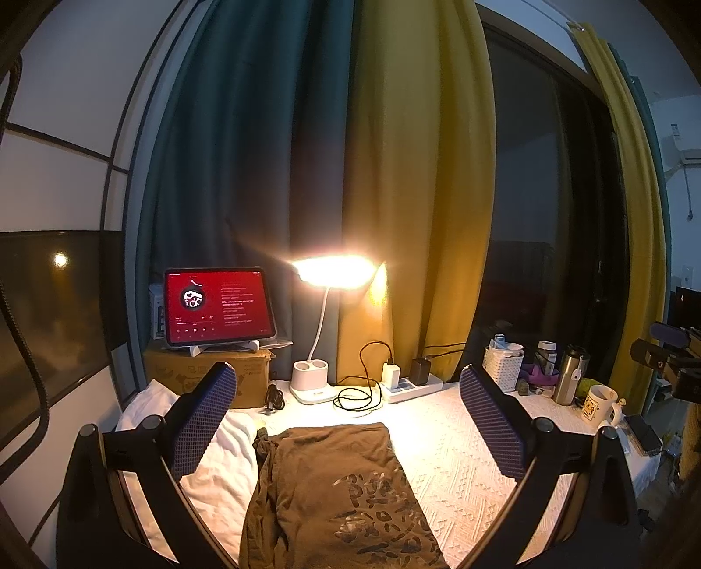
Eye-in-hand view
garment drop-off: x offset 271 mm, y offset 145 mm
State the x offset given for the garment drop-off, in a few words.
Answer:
271 mm
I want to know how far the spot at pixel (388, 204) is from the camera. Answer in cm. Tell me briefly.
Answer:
Around 53.8 cm.
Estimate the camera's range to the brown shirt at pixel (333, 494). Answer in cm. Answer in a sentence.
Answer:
That's 29.8 cm.
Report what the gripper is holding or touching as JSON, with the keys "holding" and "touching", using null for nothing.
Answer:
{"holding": null, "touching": null}
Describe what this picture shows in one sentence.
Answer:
A gripper's two open fingers reach toward a folded brown garment on a white-covered surface, with a lit lamp, a tablet on a box, a mug and other items in front of teal and yellow curtains.
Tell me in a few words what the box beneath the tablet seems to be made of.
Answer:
Brown cardboard
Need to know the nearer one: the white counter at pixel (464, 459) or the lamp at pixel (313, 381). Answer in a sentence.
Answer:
It looks like the white counter is nearer.
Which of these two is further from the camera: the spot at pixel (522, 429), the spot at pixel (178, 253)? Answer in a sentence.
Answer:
The spot at pixel (178, 253) sits farther back.
